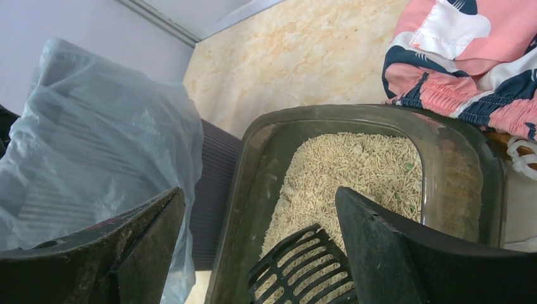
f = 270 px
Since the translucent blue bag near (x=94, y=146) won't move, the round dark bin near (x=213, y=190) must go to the left in the image to meet it.
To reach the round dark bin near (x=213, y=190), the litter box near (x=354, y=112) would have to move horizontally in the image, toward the left.
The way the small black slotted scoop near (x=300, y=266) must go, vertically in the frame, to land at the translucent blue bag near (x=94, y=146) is up.
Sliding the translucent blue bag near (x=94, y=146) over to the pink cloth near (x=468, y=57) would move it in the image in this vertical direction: up.
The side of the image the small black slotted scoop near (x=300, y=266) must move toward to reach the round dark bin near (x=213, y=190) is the left.
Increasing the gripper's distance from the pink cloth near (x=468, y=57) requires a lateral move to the left.
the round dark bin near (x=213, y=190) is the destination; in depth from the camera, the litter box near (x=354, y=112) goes farther
